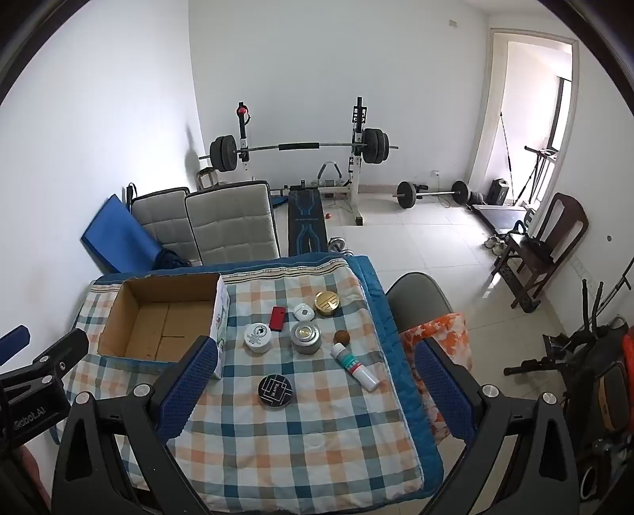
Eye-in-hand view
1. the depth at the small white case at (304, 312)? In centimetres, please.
63.0 cm.
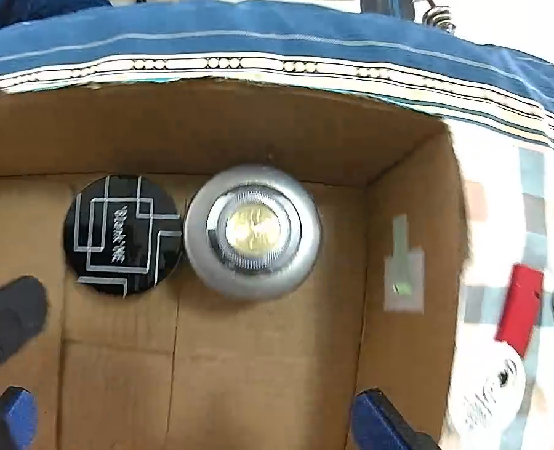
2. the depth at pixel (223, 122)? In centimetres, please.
16.3 cm.
